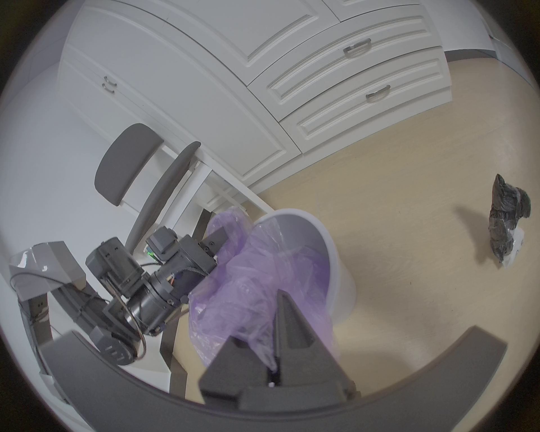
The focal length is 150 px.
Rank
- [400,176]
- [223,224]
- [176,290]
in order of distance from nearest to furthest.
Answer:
[176,290] < [223,224] < [400,176]

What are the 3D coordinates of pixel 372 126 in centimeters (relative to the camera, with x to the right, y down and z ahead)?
(42.7, -37.5, 47.0)

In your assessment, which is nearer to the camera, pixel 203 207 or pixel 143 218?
pixel 143 218

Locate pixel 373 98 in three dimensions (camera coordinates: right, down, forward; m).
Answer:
(0.385, -0.438, 0.376)

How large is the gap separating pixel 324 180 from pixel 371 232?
0.302 meters

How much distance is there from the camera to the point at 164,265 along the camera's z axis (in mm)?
153

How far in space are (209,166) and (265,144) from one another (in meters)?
0.328

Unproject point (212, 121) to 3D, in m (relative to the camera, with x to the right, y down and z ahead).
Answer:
(-0.242, -0.406, 0.528)

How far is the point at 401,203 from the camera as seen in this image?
0.313 m

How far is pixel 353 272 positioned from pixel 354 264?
0.022 metres

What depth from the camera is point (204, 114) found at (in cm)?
50.0

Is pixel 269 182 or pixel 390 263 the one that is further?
pixel 269 182

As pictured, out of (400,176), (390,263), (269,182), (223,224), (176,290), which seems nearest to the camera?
(176,290)

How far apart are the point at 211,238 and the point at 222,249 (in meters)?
0.022

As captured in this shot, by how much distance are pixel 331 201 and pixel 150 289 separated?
0.527 m

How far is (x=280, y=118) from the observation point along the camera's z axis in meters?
0.505

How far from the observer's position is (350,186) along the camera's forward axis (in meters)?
0.465

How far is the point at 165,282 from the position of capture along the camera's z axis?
138 mm

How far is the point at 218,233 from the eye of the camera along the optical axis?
0.648ft

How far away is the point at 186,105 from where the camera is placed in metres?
0.463

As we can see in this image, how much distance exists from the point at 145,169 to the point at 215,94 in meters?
0.702

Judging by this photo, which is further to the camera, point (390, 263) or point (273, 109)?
point (273, 109)

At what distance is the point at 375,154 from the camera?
44.6cm
